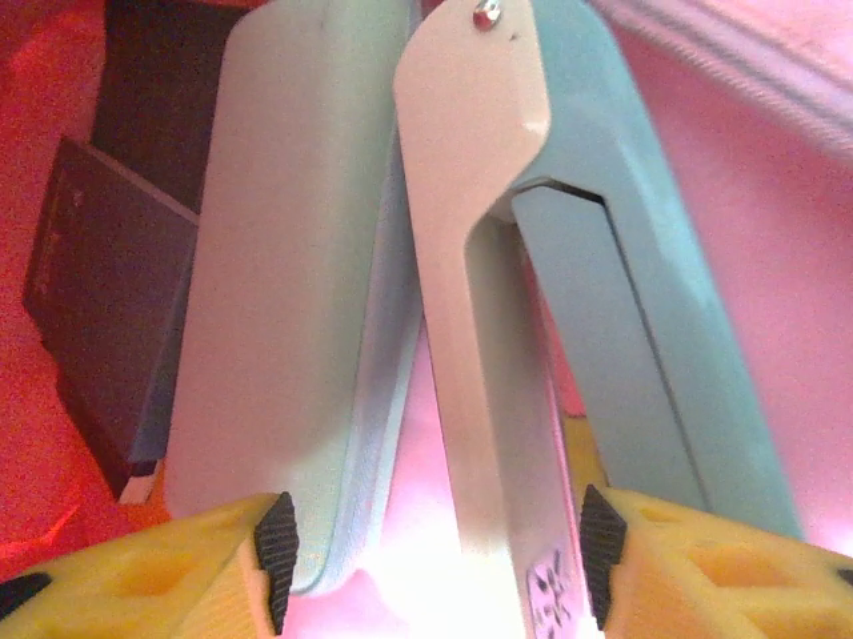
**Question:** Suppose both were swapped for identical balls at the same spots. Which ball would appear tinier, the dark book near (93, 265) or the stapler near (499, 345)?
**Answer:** the dark book

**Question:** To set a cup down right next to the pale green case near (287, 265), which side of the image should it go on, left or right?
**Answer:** left

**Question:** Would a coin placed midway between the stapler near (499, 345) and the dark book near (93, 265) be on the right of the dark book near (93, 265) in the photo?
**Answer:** yes

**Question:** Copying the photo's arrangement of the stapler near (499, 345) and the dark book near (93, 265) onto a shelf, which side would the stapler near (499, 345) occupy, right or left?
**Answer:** right

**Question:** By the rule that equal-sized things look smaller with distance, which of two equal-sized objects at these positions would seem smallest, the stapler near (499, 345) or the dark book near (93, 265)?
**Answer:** the dark book

